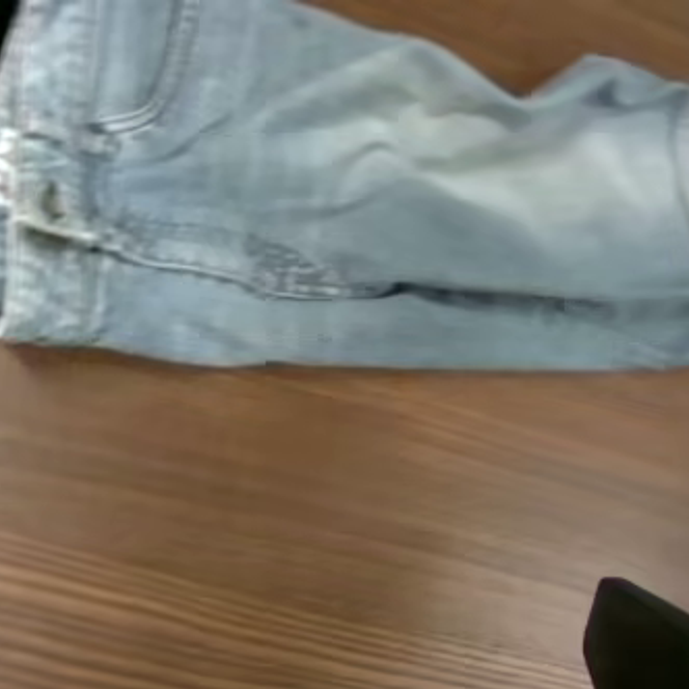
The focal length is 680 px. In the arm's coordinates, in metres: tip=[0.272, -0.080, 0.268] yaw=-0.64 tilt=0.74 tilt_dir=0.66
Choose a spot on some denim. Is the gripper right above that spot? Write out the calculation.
Denim: pixel (250, 187)
Spot straight below the gripper: (138, 563)
Offset right in the picture: about 0.050 m
Offset up in the picture: about 0.213 m
Picture right, in the arm's axes = (cos(yaw), sin(yaw)) = (cos(-0.64), sin(-0.64)) = (0.802, -0.597)
Picture up, in the arm's axes = (-sin(yaw), cos(yaw)) = (0.597, 0.802)
Move = offset right * picture right + offset up * picture up = 0.050 * (0.802, -0.597) + 0.213 * (0.597, 0.802) = (0.167, 0.141) m
Target = tip + move = (0.272, -0.080) + (0.167, 0.141) = (0.439, 0.061) m
Length of the move = sqrt(0.167^2 + 0.141^2) = 0.219 m
Lined up (within 0.02 m)? 0.219 >= 0.02, so no
